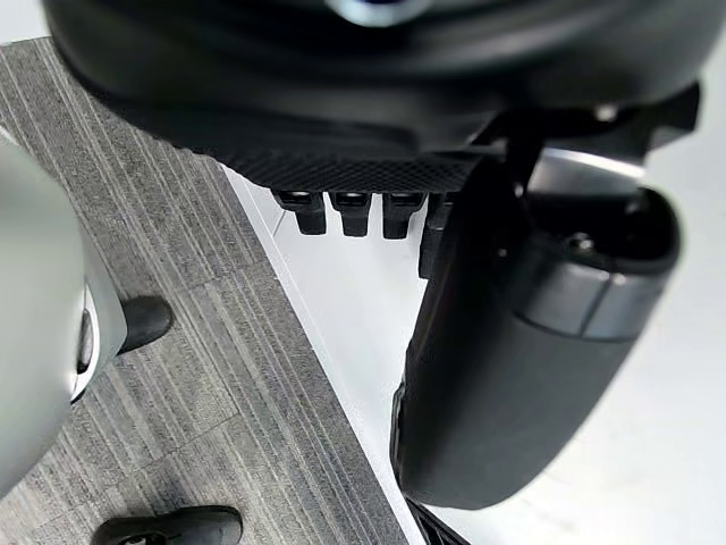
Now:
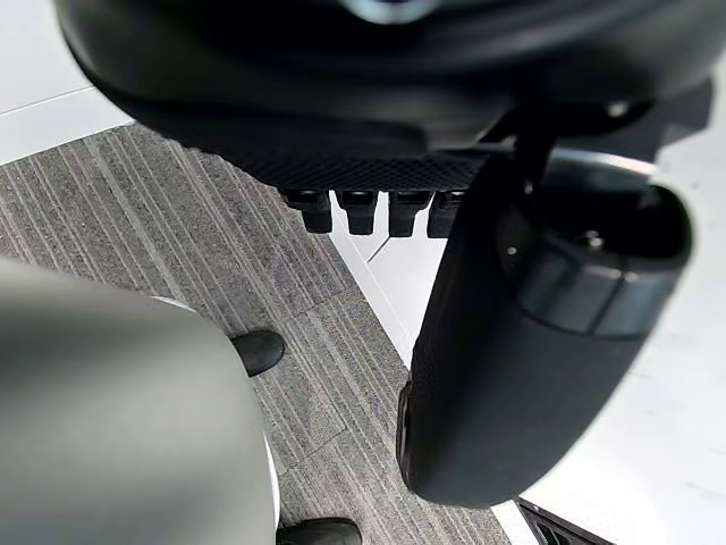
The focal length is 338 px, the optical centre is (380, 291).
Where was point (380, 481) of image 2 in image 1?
[271, 469]
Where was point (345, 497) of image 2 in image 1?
[229, 485]
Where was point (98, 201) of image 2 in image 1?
out of view
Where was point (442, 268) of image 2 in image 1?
on the gripper
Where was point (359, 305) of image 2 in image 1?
[268, 283]
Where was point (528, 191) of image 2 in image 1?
on the gripper
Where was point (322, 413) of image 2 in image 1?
[212, 396]
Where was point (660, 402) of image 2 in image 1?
hidden
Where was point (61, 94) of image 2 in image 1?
out of view
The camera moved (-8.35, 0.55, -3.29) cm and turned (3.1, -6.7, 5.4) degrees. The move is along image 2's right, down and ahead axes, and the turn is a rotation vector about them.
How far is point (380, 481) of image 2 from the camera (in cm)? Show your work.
Same point in image 1: (271, 469)
Lens distortion: small
With the camera's turn undone = (271, 469) rotated by (-3.1, 6.7, -5.4) degrees = (328, 495)
Shift in x = 328 - 380 = -52 px
Pixels from centre = 328 - 380 = -52 px
Depth = (focal length · move right - pixels from centre · move ahead) / shift = (338 · (-8.35) - (-52) · (-3.29)) / (-52) = (-2822.3 - 171.08) / (-52) = -2993.38 / (-52) = 57.6 cm
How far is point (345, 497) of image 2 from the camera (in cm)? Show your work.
Same point in image 1: (229, 485)
Lens distortion: small
With the camera's turn undone = (229, 485) rotated by (-3.1, 6.7, -5.4) degrees = (289, 513)
Shift in x = 289 - 345 = -56 px
Pixels from centre = 289 - 380 = -91 px
Depth = (focal length · move right - pixels from centre · move ahead) / shift = (338 · (-8.35) - (-91) · (-3.29)) / (-56) = (-2822.3 - 299.39) / (-56) = -3121.69 / (-56) = 55.7 cm
